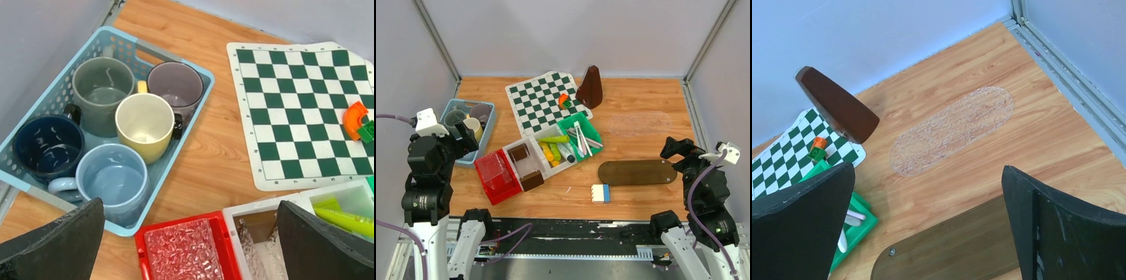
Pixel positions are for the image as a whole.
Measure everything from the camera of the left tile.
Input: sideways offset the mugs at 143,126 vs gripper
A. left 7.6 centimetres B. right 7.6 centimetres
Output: A. left 7.6 centimetres
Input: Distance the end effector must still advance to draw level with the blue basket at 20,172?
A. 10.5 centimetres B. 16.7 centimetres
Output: B. 16.7 centimetres
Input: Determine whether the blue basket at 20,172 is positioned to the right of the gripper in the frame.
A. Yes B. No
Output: B. No
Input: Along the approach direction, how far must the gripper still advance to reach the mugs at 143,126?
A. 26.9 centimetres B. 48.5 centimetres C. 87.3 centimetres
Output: A. 26.9 centimetres
